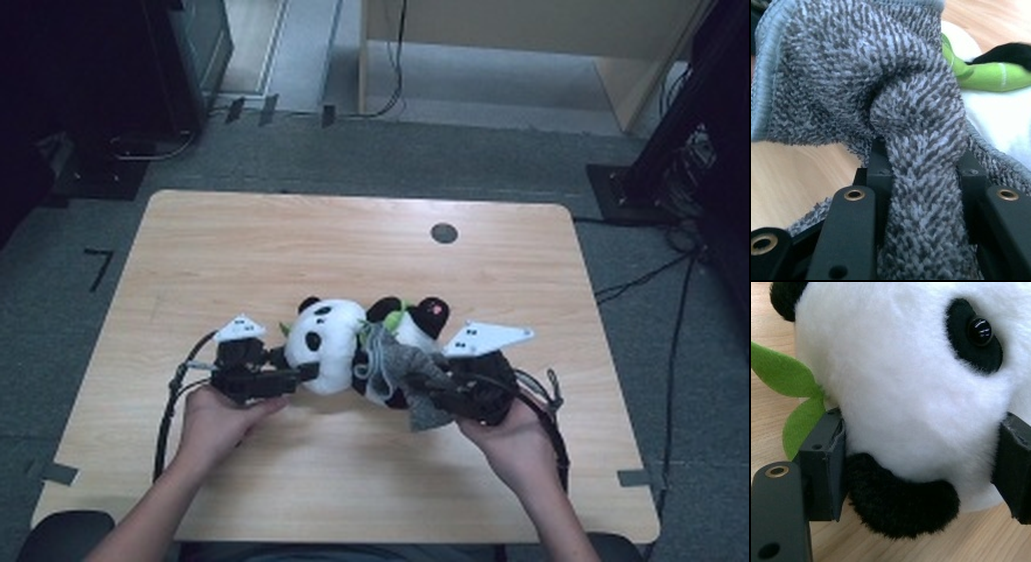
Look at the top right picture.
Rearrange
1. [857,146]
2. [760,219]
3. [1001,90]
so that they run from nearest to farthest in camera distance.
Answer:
[857,146], [1001,90], [760,219]

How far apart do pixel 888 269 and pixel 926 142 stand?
3.7 cm

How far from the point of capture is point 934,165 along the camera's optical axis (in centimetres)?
7.5

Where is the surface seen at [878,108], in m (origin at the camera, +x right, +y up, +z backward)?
(-0.004, 0.010, -0.082)

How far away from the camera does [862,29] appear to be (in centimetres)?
7.7

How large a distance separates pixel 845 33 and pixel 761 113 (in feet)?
0.123

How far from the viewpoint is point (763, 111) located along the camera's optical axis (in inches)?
3.29

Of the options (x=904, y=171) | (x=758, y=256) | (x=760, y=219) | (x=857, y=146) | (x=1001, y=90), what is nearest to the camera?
(x=758, y=256)

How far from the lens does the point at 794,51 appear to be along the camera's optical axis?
0.258 ft

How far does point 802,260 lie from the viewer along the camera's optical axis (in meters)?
0.063

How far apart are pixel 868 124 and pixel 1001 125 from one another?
4.20 inches

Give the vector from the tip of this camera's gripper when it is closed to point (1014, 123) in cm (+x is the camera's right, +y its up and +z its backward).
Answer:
(6.9, 1.7, -4.9)

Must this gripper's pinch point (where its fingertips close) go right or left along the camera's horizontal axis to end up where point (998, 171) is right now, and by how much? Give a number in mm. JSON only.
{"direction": "right", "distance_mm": 28}

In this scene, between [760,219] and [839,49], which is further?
[760,219]

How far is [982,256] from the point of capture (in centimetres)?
6.6

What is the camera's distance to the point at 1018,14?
1.180 ft

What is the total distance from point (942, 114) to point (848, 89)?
0.031 meters

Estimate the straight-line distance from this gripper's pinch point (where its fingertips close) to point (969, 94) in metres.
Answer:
0.083

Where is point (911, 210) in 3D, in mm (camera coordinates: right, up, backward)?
(6, -20, -71)

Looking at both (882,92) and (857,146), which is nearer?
(882,92)

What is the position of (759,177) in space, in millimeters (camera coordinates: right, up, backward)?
(-131, -38, -255)

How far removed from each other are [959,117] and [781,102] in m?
0.059

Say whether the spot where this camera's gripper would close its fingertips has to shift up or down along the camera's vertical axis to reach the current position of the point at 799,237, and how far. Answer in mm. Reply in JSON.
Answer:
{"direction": "down", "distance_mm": 19}

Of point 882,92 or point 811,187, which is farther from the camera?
point 811,187

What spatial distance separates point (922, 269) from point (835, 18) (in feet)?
0.248

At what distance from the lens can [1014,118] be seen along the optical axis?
163 millimetres

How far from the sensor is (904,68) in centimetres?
7.9
